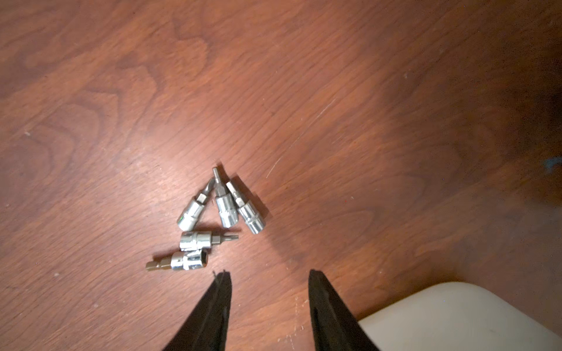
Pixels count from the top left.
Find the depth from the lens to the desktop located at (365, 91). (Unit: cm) about 11.3 cm
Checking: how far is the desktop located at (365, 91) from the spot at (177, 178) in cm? about 12.0 cm
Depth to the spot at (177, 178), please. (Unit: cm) about 11.8 cm
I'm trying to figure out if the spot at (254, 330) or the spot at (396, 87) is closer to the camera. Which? the spot at (396, 87)
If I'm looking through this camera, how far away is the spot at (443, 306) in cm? about 12.5 cm
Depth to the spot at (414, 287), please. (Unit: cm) about 14.9 cm
